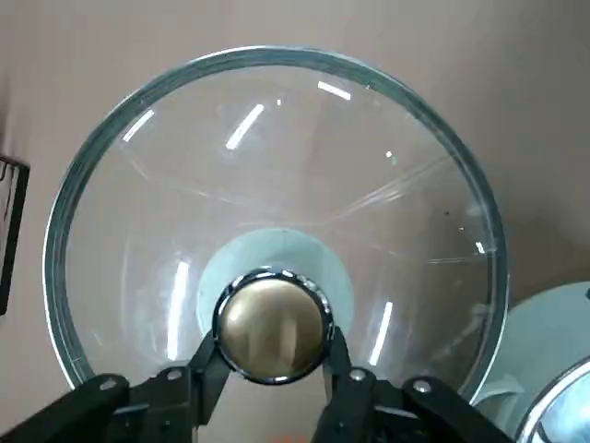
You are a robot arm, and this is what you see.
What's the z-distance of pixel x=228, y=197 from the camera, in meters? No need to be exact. The camera is 0.21 m from pixel x=228, y=197.
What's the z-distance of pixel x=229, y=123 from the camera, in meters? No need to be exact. The camera is 0.19 m from pixel x=229, y=123.
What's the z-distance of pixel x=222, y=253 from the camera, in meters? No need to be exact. The camera is 0.14 m from pixel x=222, y=253.
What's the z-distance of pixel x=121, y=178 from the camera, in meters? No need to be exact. The camera is 0.18 m from pixel x=121, y=178.
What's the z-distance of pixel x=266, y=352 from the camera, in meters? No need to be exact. The camera is 0.12 m from pixel x=266, y=352.
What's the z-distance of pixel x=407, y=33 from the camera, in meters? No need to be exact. The camera is 0.37 m from pixel x=407, y=33.
